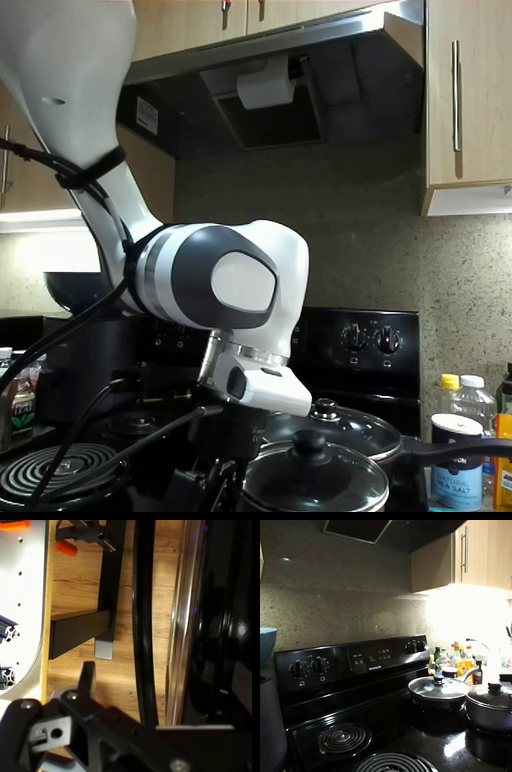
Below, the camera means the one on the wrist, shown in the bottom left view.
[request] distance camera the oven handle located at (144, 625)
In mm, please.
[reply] about 291 mm
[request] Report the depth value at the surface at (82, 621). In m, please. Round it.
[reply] about 0.66 m
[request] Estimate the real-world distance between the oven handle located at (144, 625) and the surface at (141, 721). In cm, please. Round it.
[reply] about 11 cm
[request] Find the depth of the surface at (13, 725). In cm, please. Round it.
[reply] about 9 cm
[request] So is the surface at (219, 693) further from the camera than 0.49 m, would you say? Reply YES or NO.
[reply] NO
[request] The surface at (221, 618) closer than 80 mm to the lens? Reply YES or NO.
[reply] NO
